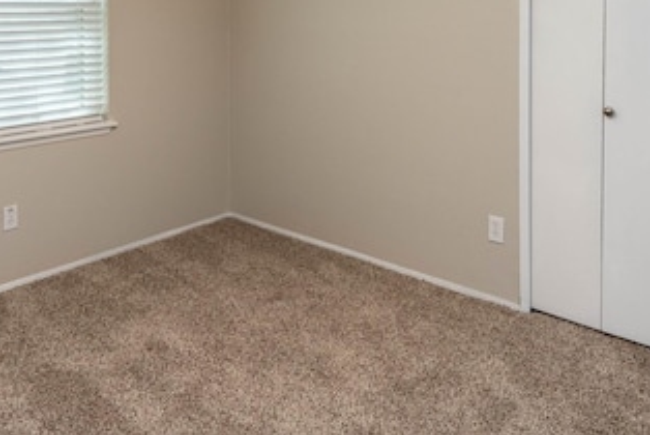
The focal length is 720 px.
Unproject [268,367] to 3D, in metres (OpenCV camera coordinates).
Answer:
(-0.23, 0.57, 2.81)

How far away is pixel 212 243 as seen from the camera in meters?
4.21

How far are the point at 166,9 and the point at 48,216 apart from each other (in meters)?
1.37

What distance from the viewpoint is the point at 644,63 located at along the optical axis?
2.87 metres

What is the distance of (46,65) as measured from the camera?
11.4 ft

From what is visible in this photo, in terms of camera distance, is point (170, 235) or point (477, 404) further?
point (170, 235)

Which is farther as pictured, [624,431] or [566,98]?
[566,98]

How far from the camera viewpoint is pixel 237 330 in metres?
3.12

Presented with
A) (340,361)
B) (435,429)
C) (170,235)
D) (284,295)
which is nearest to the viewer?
(435,429)

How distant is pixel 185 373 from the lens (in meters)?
2.74

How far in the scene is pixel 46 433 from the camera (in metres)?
2.32

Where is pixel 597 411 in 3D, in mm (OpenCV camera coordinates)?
(912, 646, 2603)

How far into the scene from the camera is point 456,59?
3.42 m

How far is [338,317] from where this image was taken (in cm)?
329

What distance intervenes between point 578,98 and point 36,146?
8.34ft

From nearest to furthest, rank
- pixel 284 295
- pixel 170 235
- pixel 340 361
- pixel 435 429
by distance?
pixel 435 429, pixel 340 361, pixel 284 295, pixel 170 235

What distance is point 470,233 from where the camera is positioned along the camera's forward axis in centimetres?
354

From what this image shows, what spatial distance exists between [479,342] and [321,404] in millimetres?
834

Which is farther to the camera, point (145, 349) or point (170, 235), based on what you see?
point (170, 235)

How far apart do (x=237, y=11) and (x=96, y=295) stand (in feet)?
6.51

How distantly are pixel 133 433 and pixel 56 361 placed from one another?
0.64 meters

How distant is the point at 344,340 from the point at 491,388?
63 cm

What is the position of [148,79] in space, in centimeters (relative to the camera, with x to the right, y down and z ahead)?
(-102, -79, 399)
